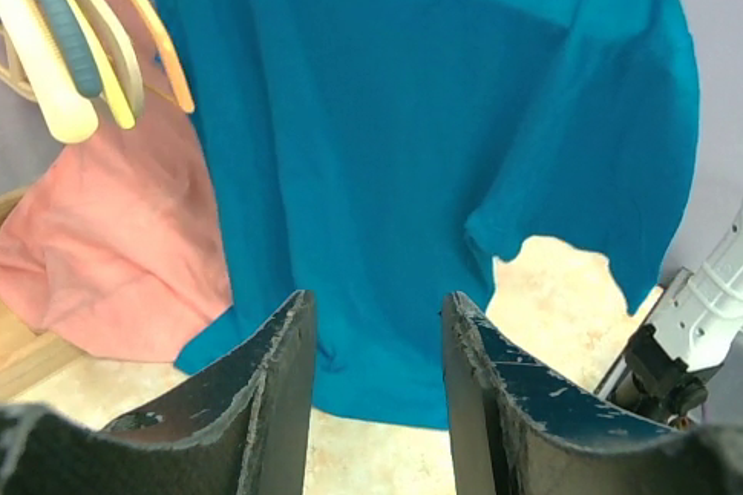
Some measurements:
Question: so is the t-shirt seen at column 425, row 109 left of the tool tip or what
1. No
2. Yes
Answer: 1

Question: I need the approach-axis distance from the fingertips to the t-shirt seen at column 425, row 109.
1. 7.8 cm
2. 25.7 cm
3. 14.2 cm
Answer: 2

